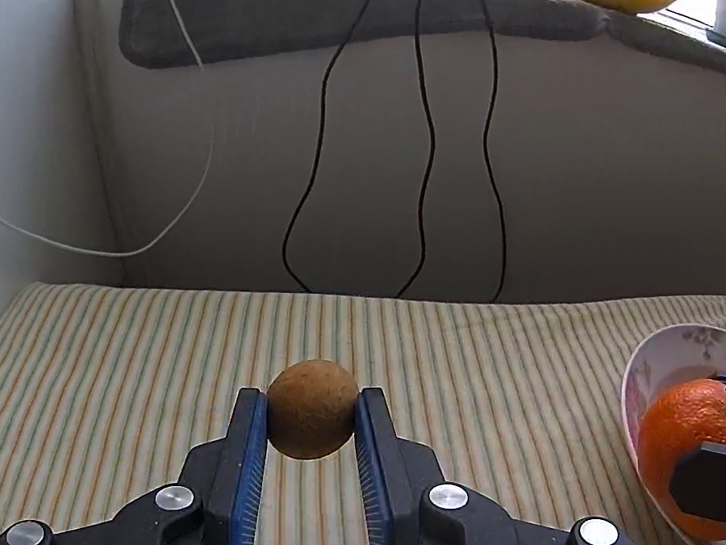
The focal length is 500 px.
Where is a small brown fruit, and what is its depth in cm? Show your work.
Position in the image: (313, 396)
Opposite edges: (312, 360), (312, 459)
Apparent size = 459 − 360 = 99 px
True size ≈ 2.5 cm
Distance from the camera = focal length × true size / apparent size = 500 × 2.5 / 99 = 12.6 cm
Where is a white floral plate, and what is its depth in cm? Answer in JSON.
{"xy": [672, 356], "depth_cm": 24.1}
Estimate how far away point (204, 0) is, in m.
0.36
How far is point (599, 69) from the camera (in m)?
0.37
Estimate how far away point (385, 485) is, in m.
0.08
